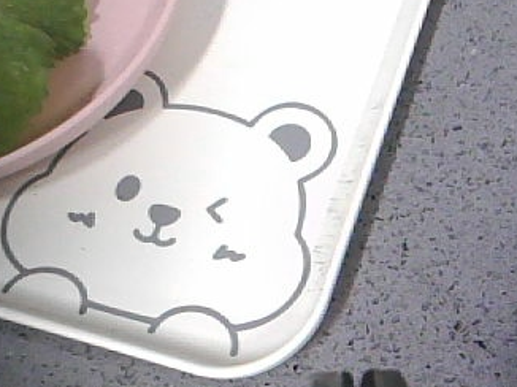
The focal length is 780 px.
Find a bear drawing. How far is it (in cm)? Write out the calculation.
Pixel: (170, 214)
Endpoints: (45, 167), (304, 241)
Span in the image = sqrt((304 - 45)**2 + (241 - 167)**2) = 269 px
Actual span ~ 10.1 cm
Depth = focal length * actual span / span in the image = 780 * 10.1 / 269 = 29.3 cm
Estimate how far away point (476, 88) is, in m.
0.297
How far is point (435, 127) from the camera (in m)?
0.290
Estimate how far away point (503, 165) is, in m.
0.281
